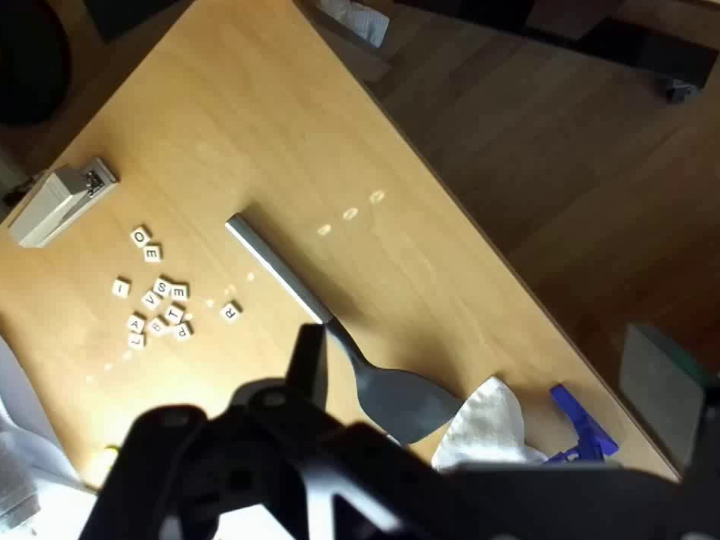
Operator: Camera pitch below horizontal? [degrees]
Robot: 71 deg.
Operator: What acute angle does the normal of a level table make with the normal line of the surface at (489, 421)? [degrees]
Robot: 46 deg.
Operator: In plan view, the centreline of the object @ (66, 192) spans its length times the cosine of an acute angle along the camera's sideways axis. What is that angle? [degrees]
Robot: 39 deg.
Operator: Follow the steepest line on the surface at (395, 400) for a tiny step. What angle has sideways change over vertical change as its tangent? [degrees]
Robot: 65 deg.
